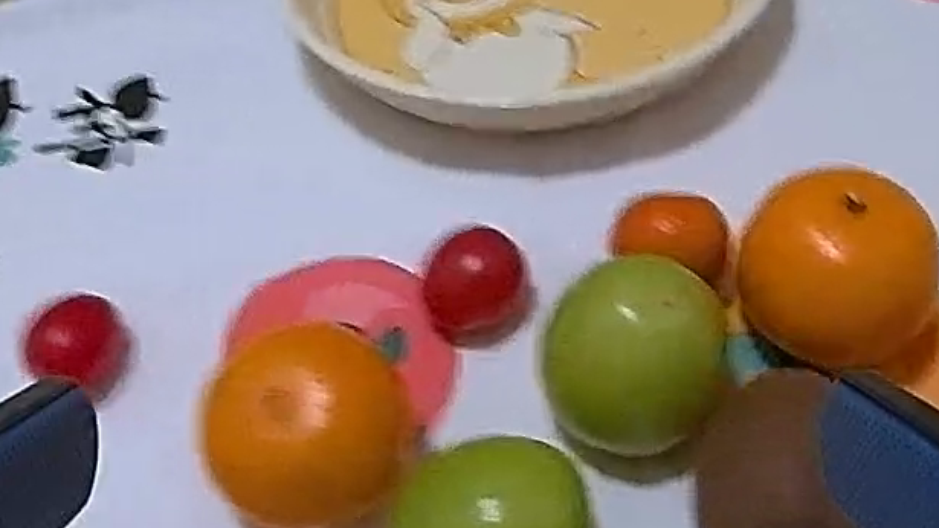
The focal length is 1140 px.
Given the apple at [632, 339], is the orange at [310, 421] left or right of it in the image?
left

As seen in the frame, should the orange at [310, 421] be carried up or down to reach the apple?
up

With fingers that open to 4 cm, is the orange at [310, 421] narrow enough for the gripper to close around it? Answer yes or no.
no

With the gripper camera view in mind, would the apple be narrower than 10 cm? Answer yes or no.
yes

